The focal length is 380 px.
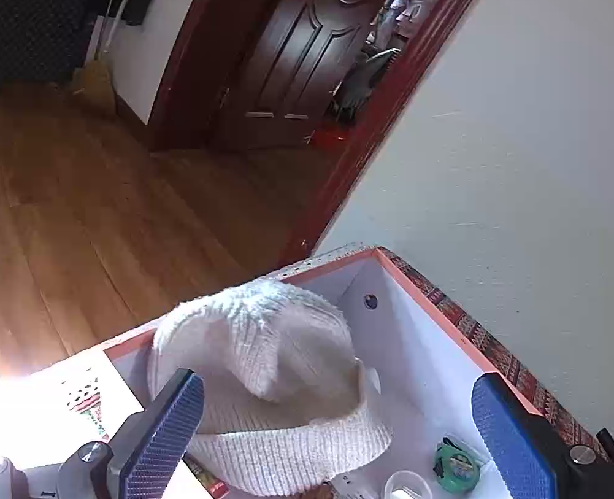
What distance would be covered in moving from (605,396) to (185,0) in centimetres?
189.9

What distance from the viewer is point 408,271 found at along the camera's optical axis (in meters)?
0.79

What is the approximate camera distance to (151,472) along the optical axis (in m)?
0.07

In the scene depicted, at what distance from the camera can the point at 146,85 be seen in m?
1.47

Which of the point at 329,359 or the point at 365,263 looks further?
the point at 365,263

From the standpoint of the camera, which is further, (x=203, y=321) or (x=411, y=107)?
(x=411, y=107)

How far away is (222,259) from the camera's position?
125.7 centimetres

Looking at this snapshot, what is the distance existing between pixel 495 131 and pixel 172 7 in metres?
1.36

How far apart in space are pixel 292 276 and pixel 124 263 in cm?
86.3

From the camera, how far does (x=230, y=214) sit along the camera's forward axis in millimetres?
1478

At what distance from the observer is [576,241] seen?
65.9cm

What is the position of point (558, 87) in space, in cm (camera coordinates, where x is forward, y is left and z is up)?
(64.5, -54.5, 36.9)

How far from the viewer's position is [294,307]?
261mm

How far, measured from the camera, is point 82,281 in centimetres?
92.6

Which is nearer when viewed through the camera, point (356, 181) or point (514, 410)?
point (514, 410)

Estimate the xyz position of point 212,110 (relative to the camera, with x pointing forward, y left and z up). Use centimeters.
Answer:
(162.4, 43.9, 64.0)

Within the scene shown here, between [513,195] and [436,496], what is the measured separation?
2.071ft

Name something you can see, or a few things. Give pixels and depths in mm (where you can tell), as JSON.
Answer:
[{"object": "clear round lid", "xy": [407, 496]}, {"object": "cream knitted hat", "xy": [266, 382], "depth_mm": 275}, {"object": "red-sided box", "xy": [430, 345], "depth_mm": 451}]
